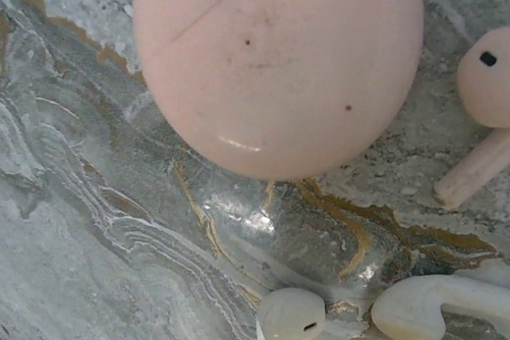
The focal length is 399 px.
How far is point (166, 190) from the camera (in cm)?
10.3
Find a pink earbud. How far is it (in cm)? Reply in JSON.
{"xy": [508, 97], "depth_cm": 6.0}
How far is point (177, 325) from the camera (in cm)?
12.3
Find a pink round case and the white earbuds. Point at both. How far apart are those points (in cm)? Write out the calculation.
Pink round case: pixel (279, 61), depth ~ 6.0 cm
White earbuds: pixel (289, 320), depth ~ 9.4 cm
Gap across the image ~ 4.9 cm
Depth gap = 9.4 - 6.0 = 3.4 cm
Straight-line distance = sqrt(gap across the image**2 + depth gap**2) = sqrt(4.9**2 + 3.4**2) = 6.0 cm
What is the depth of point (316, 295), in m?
0.099
